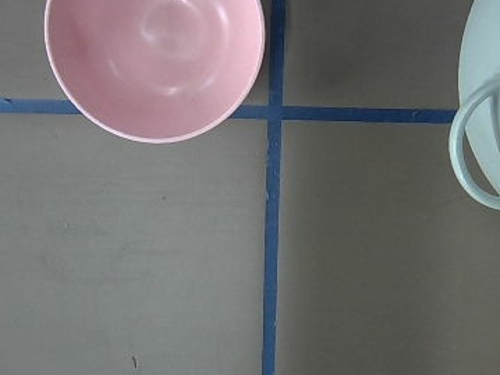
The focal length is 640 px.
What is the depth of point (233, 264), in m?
0.482
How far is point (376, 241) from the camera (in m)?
0.478
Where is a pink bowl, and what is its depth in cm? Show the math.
Location: (153, 21)
Edges: (45, 29), (263, 29)
Apparent span = 263 - 45 = 218 px
True span ~ 13.5 cm
Distance = focal length * true span / apparent span = 640 * 13.5 / 218 = 39.6 cm
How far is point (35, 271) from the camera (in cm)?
48.3
